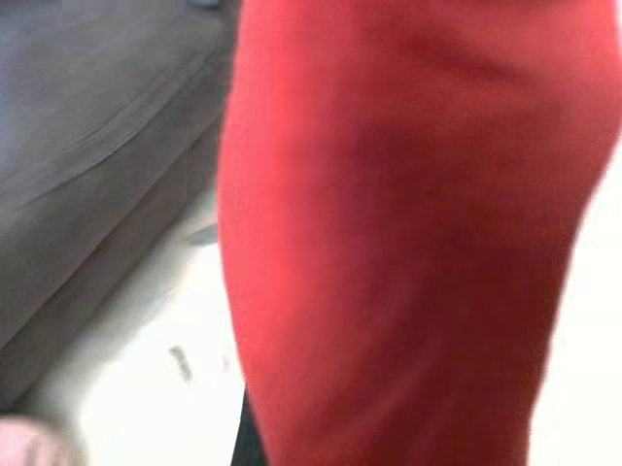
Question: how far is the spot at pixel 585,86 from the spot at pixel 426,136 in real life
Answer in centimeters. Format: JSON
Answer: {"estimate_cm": 3}

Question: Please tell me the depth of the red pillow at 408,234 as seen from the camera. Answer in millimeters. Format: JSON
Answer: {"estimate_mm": 69}

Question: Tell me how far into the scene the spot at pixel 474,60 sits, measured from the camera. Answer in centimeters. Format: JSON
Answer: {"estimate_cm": 7}

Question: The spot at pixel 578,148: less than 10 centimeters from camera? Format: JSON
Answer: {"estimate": true}

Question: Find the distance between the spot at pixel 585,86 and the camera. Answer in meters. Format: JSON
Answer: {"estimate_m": 0.07}

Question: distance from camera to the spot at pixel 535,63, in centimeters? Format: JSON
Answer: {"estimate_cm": 7}

